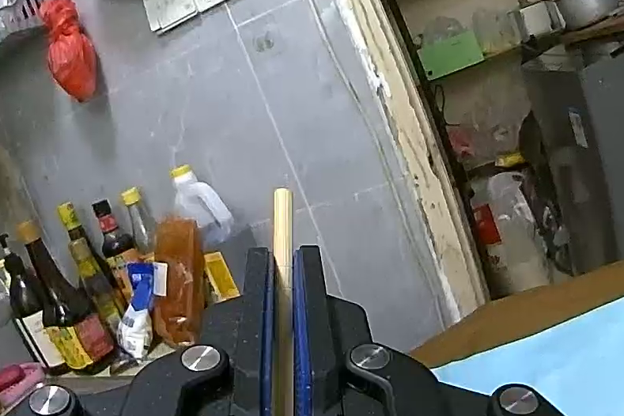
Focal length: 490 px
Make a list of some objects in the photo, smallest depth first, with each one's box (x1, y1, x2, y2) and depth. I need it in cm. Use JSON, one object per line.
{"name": "white plastic jug", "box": [171, 165, 234, 252], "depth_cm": 72.3}
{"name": "white plastic jug", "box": [486, 172, 552, 296], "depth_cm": 147.7}
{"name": "green box", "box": [418, 31, 483, 80], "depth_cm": 172.6}

